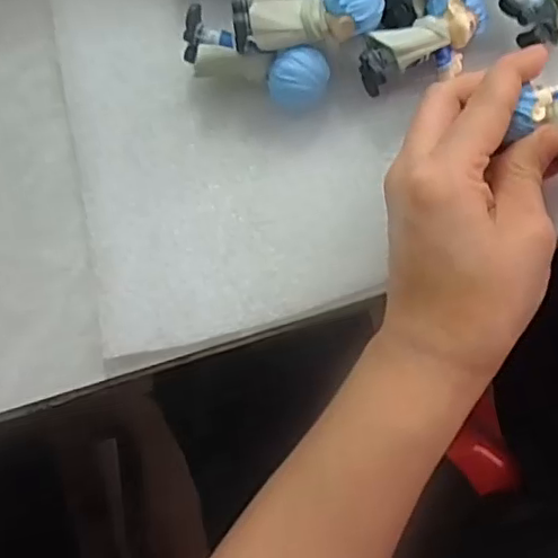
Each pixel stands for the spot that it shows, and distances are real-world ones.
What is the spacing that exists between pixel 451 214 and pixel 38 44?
0.215 metres

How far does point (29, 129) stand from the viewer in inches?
12.68

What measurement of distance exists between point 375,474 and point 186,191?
0.465 feet

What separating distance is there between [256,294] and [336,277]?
3.4cm

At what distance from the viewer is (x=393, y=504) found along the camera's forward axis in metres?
0.254

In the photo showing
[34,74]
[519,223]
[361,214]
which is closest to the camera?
[519,223]

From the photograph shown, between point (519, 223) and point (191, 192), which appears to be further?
point (191, 192)

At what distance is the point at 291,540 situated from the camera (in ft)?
0.844

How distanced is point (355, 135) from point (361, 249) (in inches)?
2.05

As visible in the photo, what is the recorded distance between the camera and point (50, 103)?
0.320 metres

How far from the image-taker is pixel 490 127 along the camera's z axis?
23.2cm

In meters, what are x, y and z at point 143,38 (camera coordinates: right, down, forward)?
(-0.063, -0.112, 0.317)

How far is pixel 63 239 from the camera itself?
0.308 meters

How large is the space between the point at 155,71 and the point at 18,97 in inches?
2.52

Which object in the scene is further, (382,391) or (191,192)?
(191,192)

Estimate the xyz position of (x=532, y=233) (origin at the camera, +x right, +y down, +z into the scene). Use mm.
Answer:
(89, -16, 231)

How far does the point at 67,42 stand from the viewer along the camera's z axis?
1.051ft

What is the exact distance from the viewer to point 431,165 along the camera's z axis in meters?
0.227

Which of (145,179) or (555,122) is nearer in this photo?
(555,122)

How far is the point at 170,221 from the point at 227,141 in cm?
4.3

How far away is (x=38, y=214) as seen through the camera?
0.314 metres

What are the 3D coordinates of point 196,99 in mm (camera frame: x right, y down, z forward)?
(-37, -81, 308)

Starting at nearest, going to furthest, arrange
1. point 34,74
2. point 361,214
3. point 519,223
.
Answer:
point 519,223, point 361,214, point 34,74
